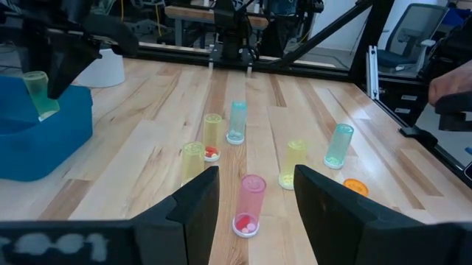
Suppose the picture is rotated 270 degrees counterclockwise. Is the orange lid then in the bottom or top half?
bottom
Is the orange lid lost if only the right half of the frame is kept?
no
